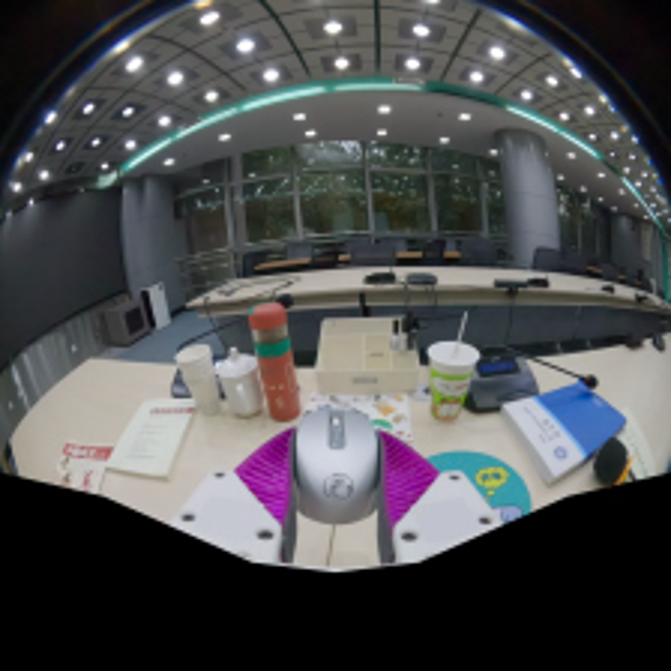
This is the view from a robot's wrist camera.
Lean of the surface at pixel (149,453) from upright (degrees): 90
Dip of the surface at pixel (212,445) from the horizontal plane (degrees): 0
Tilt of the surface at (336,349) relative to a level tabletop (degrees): 31
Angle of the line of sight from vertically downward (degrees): 68
